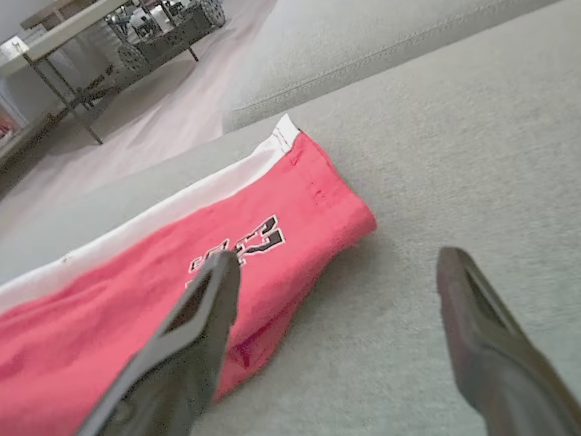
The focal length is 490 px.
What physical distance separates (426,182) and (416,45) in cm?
37.5

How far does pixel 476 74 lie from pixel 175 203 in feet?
0.712

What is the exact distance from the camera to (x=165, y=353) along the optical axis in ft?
0.274

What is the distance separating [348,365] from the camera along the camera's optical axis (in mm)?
199

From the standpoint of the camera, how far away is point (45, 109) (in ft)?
8.804

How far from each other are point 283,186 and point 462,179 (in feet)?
0.342

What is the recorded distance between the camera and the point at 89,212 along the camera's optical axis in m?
0.505

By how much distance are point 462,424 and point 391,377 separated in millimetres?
33

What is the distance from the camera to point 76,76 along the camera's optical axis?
10.818 ft

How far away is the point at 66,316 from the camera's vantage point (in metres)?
0.282

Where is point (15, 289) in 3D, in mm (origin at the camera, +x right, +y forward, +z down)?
(-172, 322, 45)

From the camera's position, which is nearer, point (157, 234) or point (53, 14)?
point (157, 234)

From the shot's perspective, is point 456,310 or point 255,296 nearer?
point 456,310

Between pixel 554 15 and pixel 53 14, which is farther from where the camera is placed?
pixel 53 14

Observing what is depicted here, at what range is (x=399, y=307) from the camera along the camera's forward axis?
0.674 feet

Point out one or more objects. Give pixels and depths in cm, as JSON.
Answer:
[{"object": "garment", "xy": [40, 361], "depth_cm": 26.5}]

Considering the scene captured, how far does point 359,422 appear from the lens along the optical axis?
18.0cm

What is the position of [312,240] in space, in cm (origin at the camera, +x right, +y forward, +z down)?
(1.0, 22.4, 1.0)
